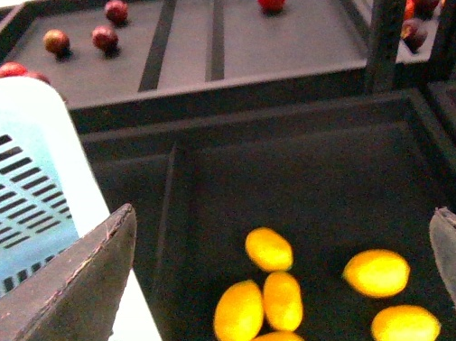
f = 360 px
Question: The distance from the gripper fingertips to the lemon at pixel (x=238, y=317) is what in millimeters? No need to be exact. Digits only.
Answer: 420

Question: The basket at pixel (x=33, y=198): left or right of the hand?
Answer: left

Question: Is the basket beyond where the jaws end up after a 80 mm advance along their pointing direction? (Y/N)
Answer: Y

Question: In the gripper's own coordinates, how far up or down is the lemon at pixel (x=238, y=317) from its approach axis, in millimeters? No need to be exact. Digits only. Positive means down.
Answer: 363

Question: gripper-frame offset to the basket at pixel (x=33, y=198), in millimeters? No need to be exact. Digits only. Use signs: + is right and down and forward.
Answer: [-205, 135, 172]

